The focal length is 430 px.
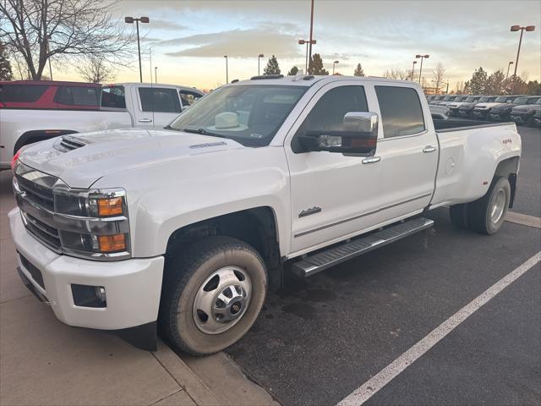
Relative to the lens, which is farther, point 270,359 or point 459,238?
point 459,238

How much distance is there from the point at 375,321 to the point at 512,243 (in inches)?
123

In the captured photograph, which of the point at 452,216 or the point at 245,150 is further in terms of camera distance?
the point at 452,216

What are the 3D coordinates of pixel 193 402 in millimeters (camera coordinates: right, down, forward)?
(-449, 1157, 2484)

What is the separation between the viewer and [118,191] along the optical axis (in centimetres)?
237

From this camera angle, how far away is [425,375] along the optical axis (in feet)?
9.61

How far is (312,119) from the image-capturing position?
349 centimetres

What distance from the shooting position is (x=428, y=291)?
4211 mm

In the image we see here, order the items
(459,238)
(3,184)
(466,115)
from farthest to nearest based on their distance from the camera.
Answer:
1. (466,115)
2. (3,184)
3. (459,238)

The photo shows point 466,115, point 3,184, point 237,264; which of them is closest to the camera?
point 237,264

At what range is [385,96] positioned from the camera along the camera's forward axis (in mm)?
4273

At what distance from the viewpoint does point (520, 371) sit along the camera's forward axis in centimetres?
300

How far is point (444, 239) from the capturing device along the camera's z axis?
5758 millimetres

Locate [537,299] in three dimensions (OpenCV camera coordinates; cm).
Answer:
(254, 91, 407)

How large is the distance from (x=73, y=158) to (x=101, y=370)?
1.37 metres

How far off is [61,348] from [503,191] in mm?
5715

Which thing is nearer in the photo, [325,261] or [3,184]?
[325,261]

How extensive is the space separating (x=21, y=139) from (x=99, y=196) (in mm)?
6038

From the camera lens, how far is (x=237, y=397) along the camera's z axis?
2.63 metres

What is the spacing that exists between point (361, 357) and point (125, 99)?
24.4 feet

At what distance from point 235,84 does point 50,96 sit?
17.3 feet

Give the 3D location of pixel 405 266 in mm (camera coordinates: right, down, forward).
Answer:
(1524, 712, 4832)

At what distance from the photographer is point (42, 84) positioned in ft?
26.0
